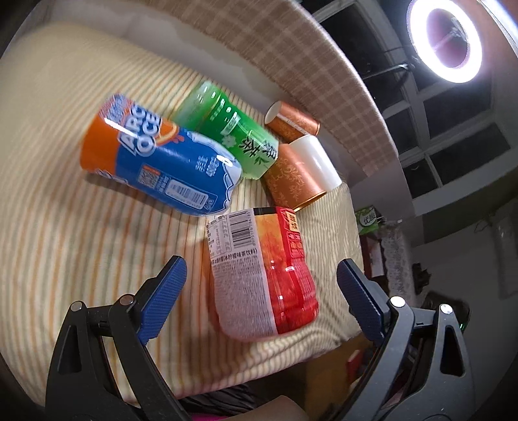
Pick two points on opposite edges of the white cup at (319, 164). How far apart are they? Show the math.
Actual size ≈ 9.6 cm
Endpoints: (300, 137), (336, 187)
Size in the image = √((336 - 300)² + (187 - 137)²) = 62 px
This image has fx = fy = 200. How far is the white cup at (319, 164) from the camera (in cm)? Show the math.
Distance = focal length · actual size / size in the image = 200 · 9.6 / 62 = 31.0 cm
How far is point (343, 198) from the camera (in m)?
0.48
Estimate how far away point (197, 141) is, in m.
0.14
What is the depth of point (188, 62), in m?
0.26
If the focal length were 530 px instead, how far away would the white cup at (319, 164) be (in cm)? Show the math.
Distance = focal length · actual size / size in the image = 530 · 9.6 / 62 = 82.1 cm
